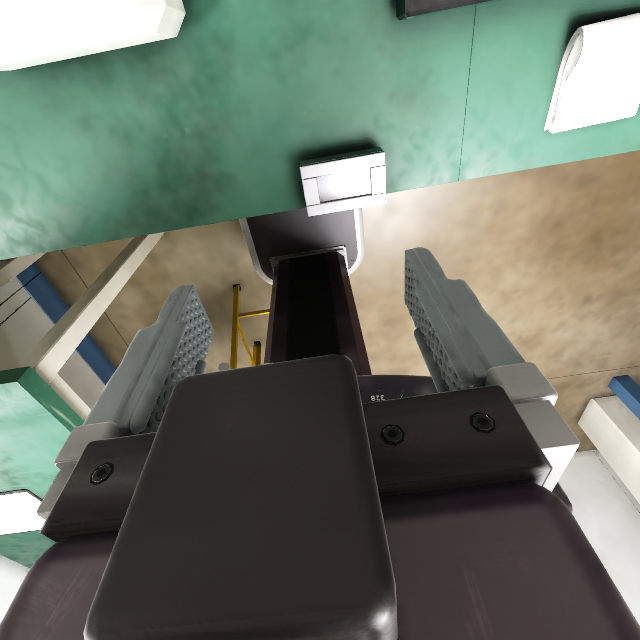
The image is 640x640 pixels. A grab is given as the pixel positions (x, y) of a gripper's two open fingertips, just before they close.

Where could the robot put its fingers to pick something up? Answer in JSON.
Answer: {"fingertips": [[338, 144], [346, 212]]}

